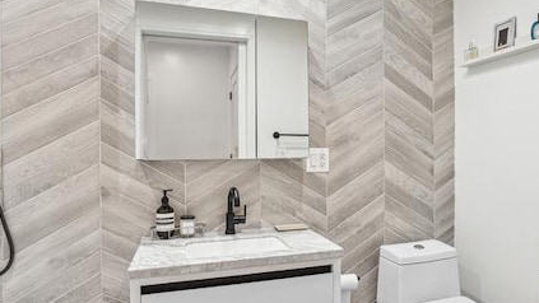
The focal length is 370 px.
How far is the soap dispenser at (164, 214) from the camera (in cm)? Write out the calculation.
Edges: (164, 189), (164, 239)
Actual span ≈ 23.5 cm
Span in the image = 239 − 189 = 50 px
Distance = focal length × actual span / span in the image = 370 × 23.5 / 50 = 173.9 cm
